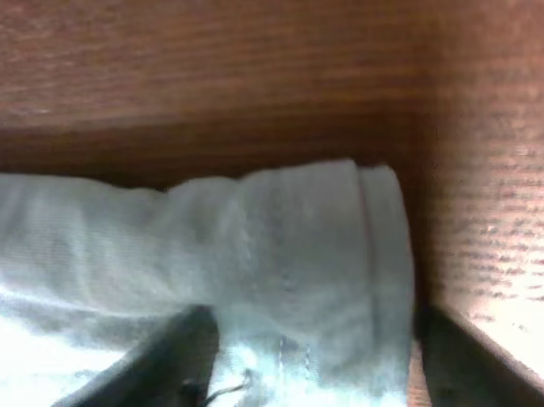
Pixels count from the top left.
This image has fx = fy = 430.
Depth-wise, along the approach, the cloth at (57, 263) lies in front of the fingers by 0.6 cm.
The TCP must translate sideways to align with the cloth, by 5.9 cm left.
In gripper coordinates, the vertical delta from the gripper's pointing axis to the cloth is 1.2 cm up.
